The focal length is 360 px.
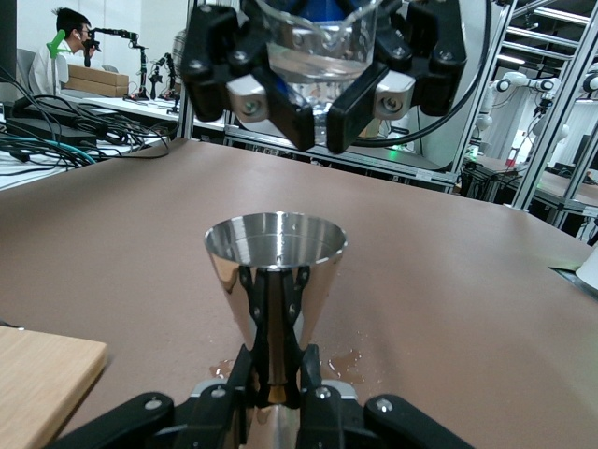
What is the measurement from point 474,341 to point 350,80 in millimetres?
324

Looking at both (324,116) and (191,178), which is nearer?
(324,116)

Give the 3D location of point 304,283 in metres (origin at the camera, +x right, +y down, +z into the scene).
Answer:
(0.001, 0.018, 0.117)

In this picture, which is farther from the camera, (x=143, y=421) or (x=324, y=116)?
(x=324, y=116)

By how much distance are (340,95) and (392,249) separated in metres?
0.454

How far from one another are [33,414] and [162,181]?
1.890ft

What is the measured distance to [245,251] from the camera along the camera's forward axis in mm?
148

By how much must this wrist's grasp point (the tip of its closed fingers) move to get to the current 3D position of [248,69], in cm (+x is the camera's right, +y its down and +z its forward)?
(-2.1, -15.3, 4.2)

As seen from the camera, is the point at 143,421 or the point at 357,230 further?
the point at 357,230

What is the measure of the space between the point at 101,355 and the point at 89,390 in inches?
0.89

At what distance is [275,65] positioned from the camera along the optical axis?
0.207m

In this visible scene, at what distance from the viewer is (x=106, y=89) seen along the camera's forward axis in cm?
219.4

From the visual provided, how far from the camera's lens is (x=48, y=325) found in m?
0.290

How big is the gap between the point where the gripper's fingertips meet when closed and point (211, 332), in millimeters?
178

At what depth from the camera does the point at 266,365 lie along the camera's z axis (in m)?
0.133

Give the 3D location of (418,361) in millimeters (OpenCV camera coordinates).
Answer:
(111, 127, 345)

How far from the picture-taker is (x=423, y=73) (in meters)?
0.210

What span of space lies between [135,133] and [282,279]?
108.7 centimetres

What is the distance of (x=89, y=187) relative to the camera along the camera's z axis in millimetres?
613

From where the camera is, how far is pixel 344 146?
20.6 cm

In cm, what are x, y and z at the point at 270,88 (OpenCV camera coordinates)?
(-1.8, -7.9, 20.3)

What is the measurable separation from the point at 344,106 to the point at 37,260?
363mm

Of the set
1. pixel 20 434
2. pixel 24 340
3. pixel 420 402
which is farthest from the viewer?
pixel 420 402

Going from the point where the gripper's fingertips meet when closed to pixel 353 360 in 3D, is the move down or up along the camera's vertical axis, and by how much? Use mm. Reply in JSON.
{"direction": "down", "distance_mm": 57}

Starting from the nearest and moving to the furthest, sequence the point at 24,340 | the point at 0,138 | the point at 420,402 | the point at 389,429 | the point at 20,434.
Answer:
1. the point at 389,429
2. the point at 20,434
3. the point at 24,340
4. the point at 420,402
5. the point at 0,138

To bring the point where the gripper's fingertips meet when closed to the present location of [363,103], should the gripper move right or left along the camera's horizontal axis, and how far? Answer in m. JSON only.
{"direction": "right", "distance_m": 0.045}

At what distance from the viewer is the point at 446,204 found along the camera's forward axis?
1.094 metres
